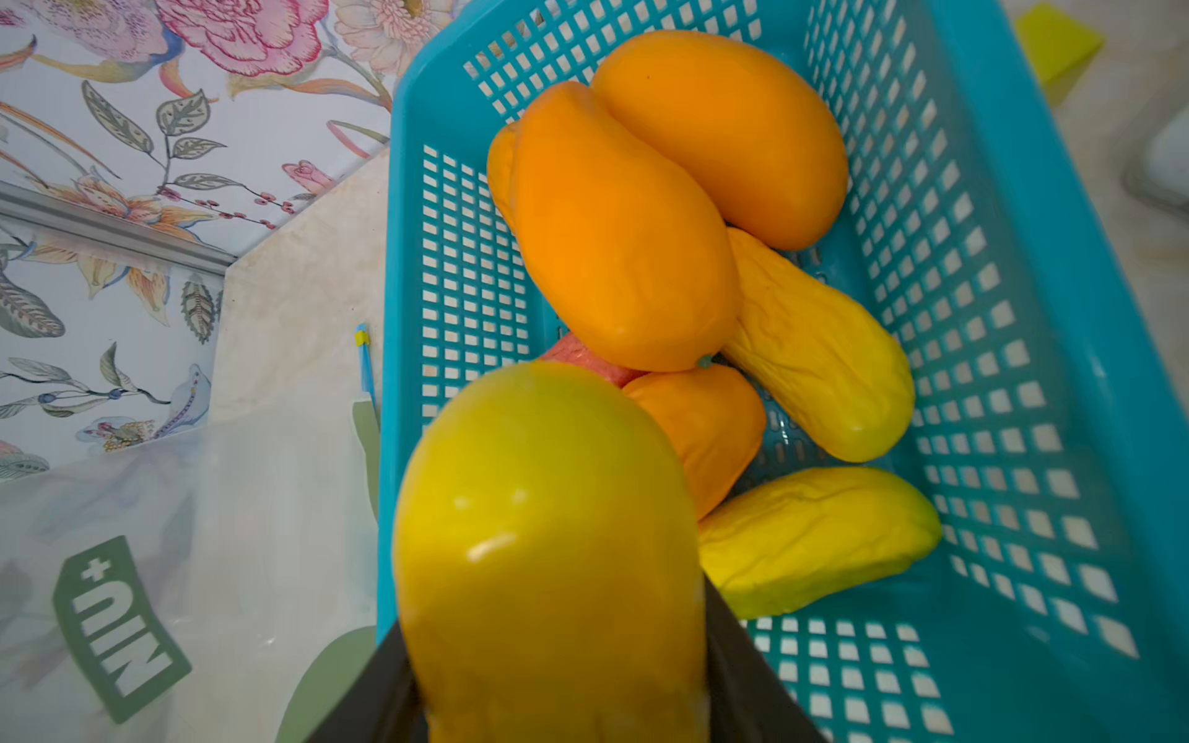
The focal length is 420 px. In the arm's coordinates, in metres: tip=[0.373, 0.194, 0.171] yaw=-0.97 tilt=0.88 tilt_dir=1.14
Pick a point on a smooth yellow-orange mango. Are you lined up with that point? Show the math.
Smooth yellow-orange mango: pixel (546, 547)
Where the gripper would land, going straight down: (711, 537)
Error right in the image ≈ 0.017 m, ignoring height (the point only appears left of the landing spot because of the viewpoint)
Error up in the image ≈ 0.015 m, ignoring height (the point only appears below the landing spot because of the viewpoint)
Image right, in the arm's axes = (cos(yaw), sin(yaw)) = (cos(-0.97), sin(-0.97)) = (0.565, -0.825)
Image up, in the arm's axes = (-sin(yaw), cos(yaw)) = (0.825, 0.565)
Move = error right × image right + error up × image up = 0.017 × (0.565, -0.825) + 0.015 × (0.825, 0.565) = (0.022, -0.006) m
Target = tip + move = (0.373, 0.194) + (0.022, -0.006) = (0.395, 0.188) m
Length of the move = √(0.022² + (-0.006)²) = 0.023 m
Lined up (within 0.02 m)? 0.023 ≥ 0.02, so no
